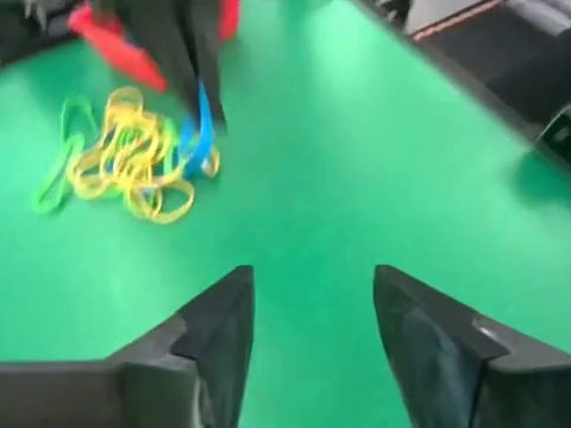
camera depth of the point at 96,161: 341 mm
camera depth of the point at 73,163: 338 mm
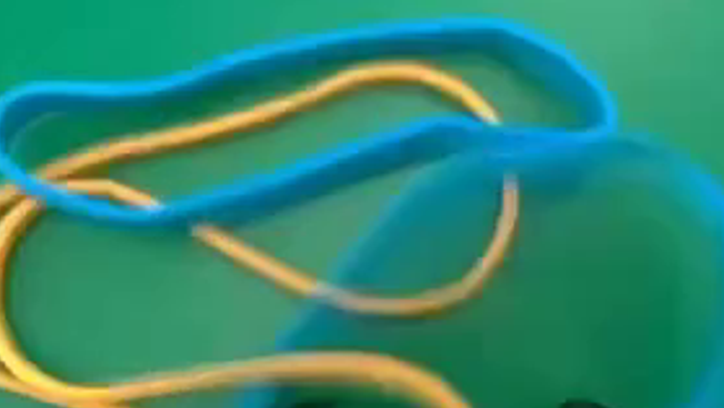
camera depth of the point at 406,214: 111 mm
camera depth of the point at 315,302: 108 mm
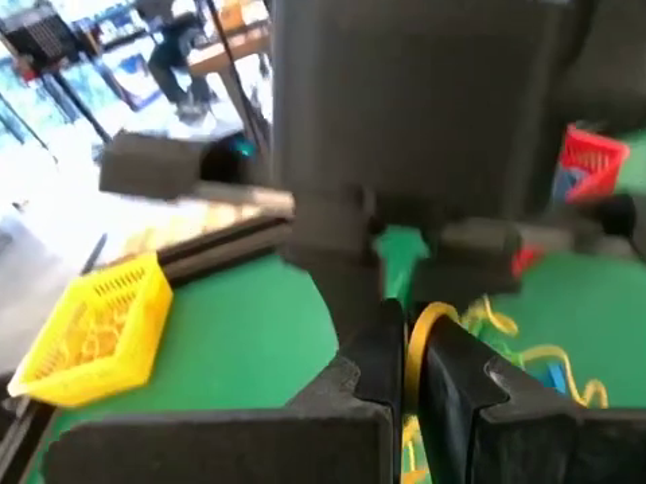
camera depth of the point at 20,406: 465 mm
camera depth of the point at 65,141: 3833 mm
